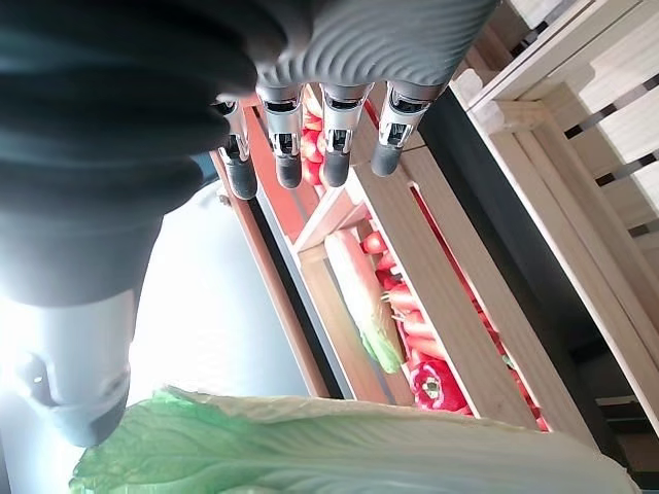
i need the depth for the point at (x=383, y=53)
7.1 cm

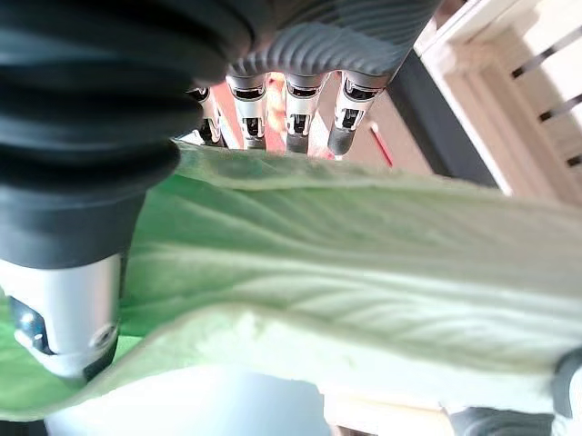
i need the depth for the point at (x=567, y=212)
13.1 cm

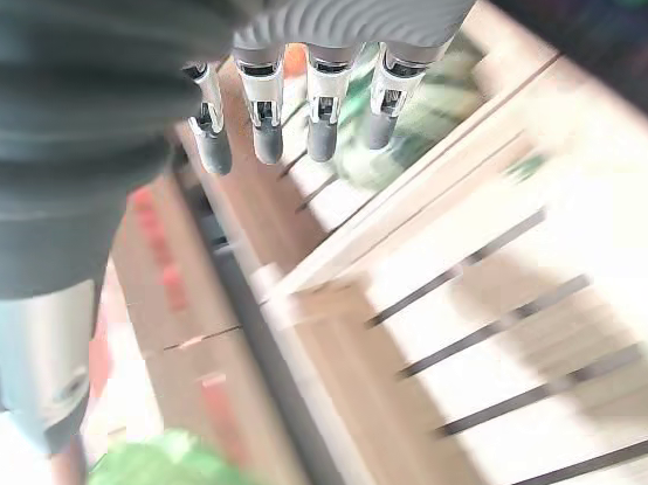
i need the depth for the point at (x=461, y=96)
37.0 cm

